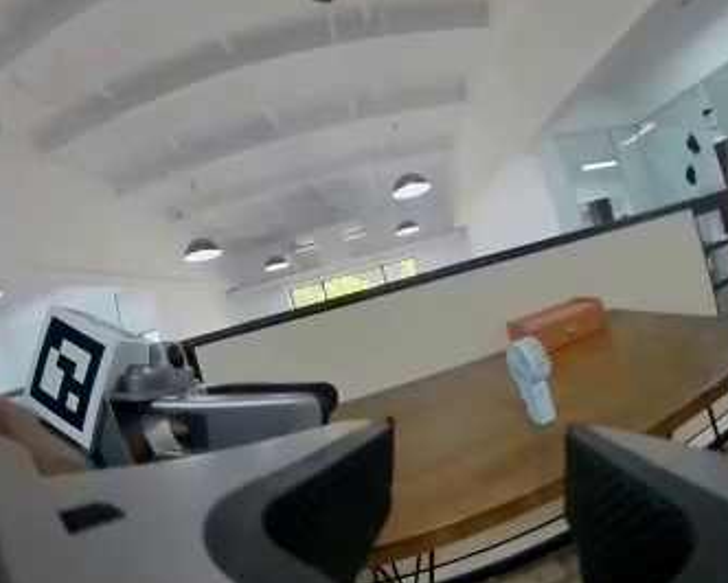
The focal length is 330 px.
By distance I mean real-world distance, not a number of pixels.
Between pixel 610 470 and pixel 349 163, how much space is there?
5.916 metres

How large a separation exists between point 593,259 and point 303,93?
4.175 metres

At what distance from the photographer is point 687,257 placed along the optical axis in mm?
822

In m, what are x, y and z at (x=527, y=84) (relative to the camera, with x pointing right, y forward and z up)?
(1.551, 2.694, 2.151)

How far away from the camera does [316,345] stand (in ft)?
3.143

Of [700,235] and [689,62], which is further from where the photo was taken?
[689,62]

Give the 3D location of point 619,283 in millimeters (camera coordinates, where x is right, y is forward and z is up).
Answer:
(818, 857, 11)

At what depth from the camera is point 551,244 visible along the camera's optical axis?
2.923 feet

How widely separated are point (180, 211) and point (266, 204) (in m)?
1.484

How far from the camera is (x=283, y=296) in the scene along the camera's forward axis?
6800 millimetres

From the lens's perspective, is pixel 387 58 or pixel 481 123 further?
pixel 481 123

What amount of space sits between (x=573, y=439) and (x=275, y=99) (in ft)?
15.468

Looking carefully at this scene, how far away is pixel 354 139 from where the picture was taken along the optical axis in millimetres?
4979

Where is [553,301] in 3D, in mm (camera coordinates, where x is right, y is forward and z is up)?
(564, 883, -39)

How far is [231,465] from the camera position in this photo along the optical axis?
0.081m

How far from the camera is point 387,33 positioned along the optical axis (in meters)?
3.078

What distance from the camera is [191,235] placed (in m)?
5.958

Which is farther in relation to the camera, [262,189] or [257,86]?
[262,189]

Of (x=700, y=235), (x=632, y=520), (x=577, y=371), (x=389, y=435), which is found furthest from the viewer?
(x=700, y=235)

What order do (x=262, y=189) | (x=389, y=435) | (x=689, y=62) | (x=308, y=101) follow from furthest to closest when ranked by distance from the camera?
1. (x=262, y=189)
2. (x=308, y=101)
3. (x=689, y=62)
4. (x=389, y=435)

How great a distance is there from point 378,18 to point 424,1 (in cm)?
52.4

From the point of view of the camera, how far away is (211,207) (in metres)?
5.747

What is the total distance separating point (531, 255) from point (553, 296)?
0.486 ft
